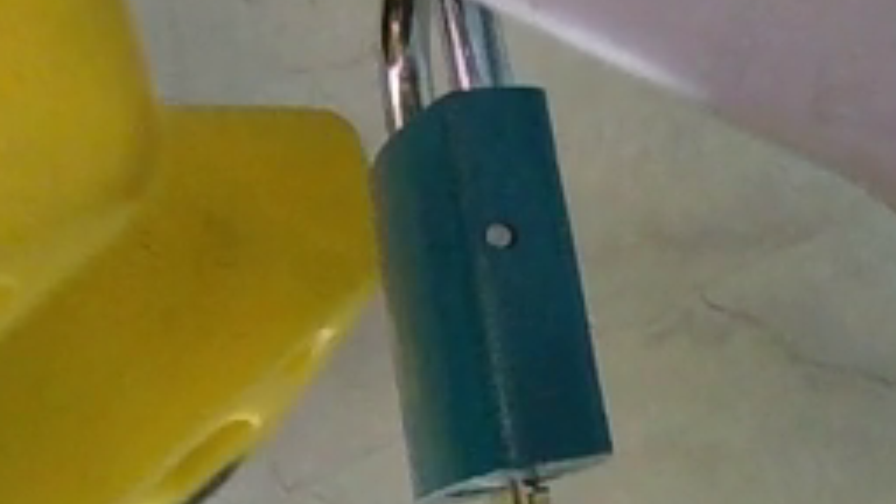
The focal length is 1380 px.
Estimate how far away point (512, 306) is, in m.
0.085
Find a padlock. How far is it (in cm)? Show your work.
Pixel: (467, 187)
Endpoints: (380, 241), (566, 210)
Span in the image = sqrt((566 - 380)**2 + (241 - 210)**2) = 189 px
True span ~ 1.3 cm
Distance from the camera = focal length * true span / span in the image = 1380 * 1.3 / 189 = 9.5 cm
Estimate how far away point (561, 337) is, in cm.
8.5
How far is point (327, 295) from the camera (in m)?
0.116
